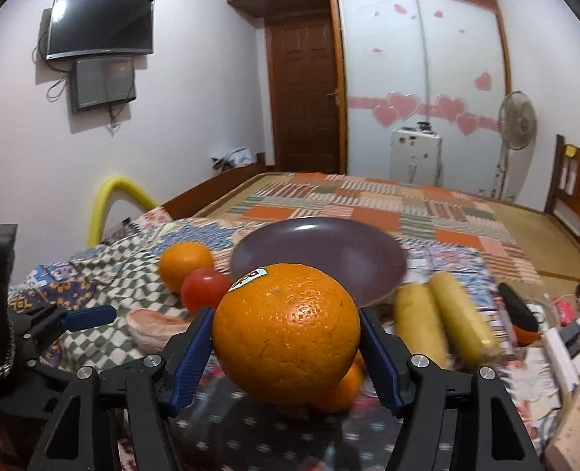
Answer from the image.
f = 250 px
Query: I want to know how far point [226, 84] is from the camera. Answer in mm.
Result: 1946 mm
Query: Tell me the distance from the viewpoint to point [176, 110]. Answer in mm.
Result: 1461 mm
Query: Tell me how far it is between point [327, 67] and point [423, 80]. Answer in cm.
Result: 110.6 cm
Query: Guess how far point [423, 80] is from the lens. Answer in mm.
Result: 1526 mm
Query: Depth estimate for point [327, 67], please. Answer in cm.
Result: 222.4 cm
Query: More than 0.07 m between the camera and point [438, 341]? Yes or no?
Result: yes
